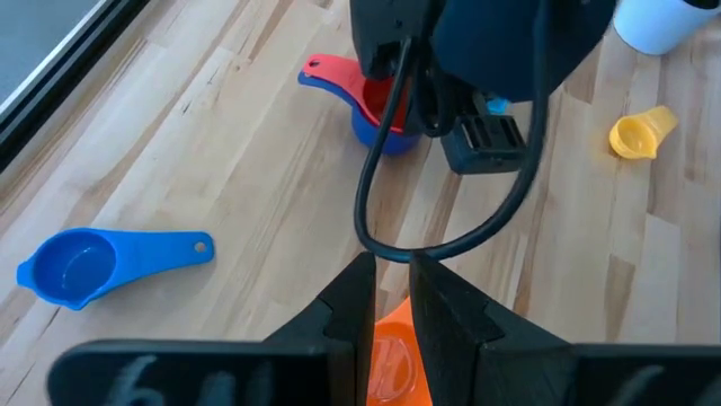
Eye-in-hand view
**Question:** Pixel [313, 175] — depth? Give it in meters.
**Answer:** 0.377 m

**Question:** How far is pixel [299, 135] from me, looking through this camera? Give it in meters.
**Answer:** 0.389 m

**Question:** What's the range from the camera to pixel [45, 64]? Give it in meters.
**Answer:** 0.354 m

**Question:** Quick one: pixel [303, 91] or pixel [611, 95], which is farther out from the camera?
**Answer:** pixel [611, 95]

